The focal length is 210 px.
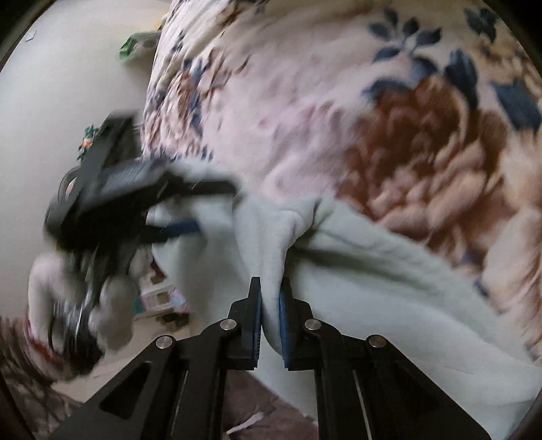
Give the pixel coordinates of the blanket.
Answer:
(305, 102)

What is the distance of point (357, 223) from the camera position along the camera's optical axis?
0.430 feet

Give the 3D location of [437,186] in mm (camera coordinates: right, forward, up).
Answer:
(120, 113, 34)

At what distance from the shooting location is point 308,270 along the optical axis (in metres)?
0.151

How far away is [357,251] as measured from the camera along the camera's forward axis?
127 mm

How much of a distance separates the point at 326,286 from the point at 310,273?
0.015 meters

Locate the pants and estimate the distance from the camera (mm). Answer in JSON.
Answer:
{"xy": [390, 288], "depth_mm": 122}

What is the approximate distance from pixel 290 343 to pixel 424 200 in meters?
0.133

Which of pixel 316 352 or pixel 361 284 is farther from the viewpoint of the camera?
pixel 361 284

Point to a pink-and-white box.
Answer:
(163, 294)

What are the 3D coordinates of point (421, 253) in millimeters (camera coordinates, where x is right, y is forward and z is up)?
(96, 109, -12)

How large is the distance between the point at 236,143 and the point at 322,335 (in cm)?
25.2

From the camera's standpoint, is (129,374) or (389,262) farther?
(389,262)

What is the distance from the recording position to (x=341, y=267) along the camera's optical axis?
0.455 feet

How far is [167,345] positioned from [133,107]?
214.4cm

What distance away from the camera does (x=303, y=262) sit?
5.99 inches

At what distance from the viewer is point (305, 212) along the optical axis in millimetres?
138

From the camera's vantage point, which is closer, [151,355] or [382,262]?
[151,355]

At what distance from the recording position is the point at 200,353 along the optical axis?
0.062 m

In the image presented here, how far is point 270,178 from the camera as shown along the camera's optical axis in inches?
9.12
